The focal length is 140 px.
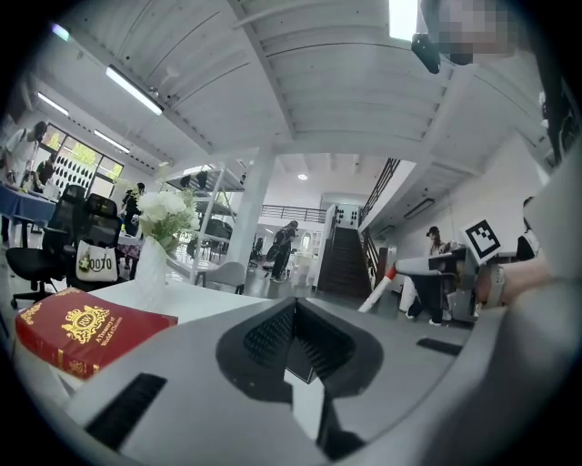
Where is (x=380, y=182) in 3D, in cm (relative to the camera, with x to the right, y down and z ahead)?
(296.1, -168.7, 403.0)

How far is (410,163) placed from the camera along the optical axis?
1.717m

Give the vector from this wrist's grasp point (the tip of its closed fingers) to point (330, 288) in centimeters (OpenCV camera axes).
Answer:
(97.5, 141.4, 324.2)

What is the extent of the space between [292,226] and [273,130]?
7.136ft

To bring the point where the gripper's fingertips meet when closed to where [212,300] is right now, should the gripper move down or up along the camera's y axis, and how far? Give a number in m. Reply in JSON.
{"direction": "down", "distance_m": 0.212}

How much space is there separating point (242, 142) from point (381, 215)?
405.2 cm

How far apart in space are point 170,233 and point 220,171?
1.642 metres

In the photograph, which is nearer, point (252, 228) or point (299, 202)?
point (252, 228)

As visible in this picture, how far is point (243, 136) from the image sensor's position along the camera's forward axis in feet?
7.106

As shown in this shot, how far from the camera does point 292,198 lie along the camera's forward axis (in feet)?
25.903

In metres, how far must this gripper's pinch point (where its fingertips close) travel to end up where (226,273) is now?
1.556

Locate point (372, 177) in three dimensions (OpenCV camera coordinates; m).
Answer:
(4.563, -3.179, 6.928)

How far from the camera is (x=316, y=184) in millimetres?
7776

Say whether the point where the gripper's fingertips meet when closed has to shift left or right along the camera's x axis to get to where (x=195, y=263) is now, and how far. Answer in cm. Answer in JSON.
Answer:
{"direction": "left", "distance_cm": 103.7}

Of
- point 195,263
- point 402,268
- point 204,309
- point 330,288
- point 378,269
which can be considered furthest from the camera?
point 330,288

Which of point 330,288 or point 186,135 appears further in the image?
point 330,288

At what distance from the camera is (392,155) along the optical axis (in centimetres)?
156.2

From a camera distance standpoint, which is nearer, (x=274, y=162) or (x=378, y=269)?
(x=274, y=162)

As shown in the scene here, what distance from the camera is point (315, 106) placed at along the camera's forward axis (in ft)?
4.661

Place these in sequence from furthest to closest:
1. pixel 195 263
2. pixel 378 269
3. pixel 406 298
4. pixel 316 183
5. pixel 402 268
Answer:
1. pixel 316 183
2. pixel 378 269
3. pixel 406 298
4. pixel 195 263
5. pixel 402 268

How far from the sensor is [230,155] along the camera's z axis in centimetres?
234.8

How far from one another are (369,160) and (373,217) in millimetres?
3687

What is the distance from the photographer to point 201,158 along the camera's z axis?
8.610ft

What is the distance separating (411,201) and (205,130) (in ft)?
16.319

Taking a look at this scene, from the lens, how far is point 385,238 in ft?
19.045

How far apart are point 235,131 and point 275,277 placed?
10.504ft

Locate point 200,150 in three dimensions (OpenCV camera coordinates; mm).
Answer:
(-2113, -1882, 2539)
